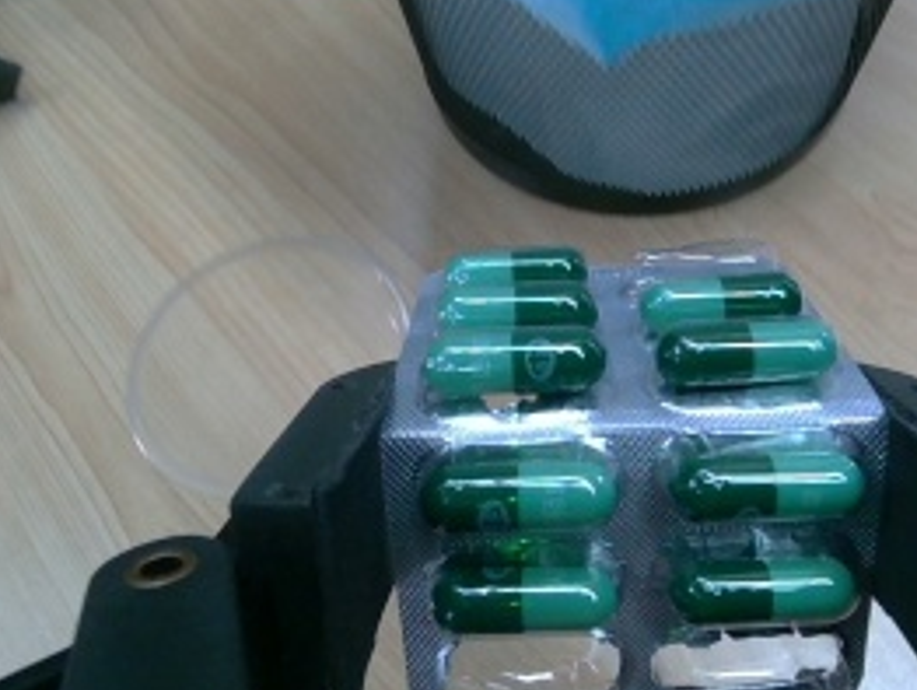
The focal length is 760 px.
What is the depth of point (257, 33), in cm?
36.7
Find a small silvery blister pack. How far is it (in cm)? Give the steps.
Pixel: (635, 432)
Edge pixels: (388, 497), (884, 471)
Apparent span = √((884 - 388)² + (497 - 471)²) = 497 px
True span ≈ 5.6 cm
Distance from the camera = focal length × true span / apparent span = 760 × 5.6 / 497 = 8.6 cm
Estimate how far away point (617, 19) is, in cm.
16.6
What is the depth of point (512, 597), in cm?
8.1
